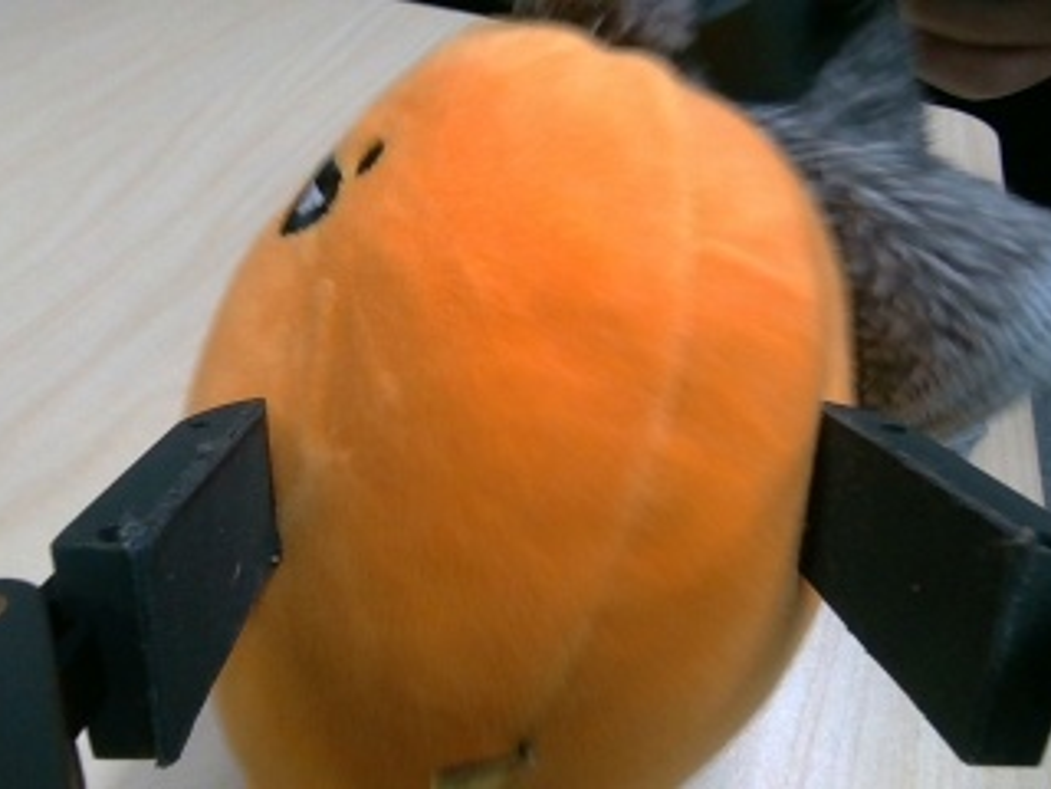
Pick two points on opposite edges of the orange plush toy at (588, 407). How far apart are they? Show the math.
Real size ≈ 7.0 cm
Opposite edges: (270, 407), (819, 407)
Size in the image = 819 - 270 = 549 px
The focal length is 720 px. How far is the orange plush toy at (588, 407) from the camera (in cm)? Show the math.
Distance = focal length * real size / size in the image = 720 * 7.0 / 549 = 9.2 cm
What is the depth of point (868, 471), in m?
0.080
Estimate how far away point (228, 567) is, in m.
0.078
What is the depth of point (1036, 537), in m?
0.062
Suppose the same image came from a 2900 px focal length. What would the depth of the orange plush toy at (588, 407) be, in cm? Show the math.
Distance = focal length * real size / size in the image = 2900 * 7.0 / 549 = 37.0 cm
